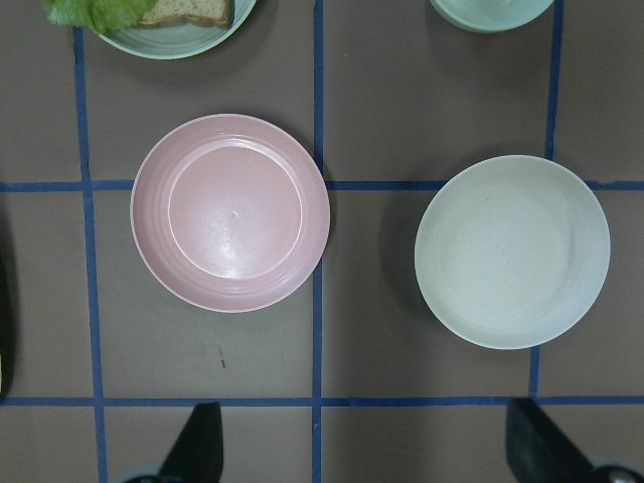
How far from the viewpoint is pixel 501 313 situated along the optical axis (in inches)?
19.70

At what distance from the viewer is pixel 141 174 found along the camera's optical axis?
46.7cm

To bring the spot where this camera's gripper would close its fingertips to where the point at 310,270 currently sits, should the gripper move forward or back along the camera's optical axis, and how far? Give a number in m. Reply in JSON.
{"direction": "forward", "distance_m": 0.324}

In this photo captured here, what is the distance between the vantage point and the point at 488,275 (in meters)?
0.497

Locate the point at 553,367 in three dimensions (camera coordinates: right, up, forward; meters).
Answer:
(0.254, -0.138, 0.518)

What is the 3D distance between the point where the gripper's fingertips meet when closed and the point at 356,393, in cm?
37.6

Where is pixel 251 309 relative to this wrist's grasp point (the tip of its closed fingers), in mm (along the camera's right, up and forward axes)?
(-89, -11, 325)

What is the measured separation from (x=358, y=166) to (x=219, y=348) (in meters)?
0.248

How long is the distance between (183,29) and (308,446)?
0.461 metres

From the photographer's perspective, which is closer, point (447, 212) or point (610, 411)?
point (447, 212)

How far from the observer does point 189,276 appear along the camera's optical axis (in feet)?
1.623

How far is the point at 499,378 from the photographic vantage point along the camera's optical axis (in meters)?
0.518

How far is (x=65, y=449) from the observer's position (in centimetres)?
52.3

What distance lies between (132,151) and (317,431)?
1.193 feet

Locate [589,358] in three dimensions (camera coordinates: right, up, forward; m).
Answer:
(0.293, -0.128, 0.517)

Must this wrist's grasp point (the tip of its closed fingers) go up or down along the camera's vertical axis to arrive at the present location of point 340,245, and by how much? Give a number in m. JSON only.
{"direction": "up", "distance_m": 0.056}

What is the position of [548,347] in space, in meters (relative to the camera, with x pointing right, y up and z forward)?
(0.247, -0.115, 0.515)

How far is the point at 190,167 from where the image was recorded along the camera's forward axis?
1.584ft

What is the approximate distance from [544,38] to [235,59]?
1.031 feet

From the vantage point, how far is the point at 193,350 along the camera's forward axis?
51.1cm

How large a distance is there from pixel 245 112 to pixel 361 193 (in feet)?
0.483

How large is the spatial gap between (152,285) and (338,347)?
213 mm

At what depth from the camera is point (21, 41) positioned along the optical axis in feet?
1.534

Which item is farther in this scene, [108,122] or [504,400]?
[504,400]
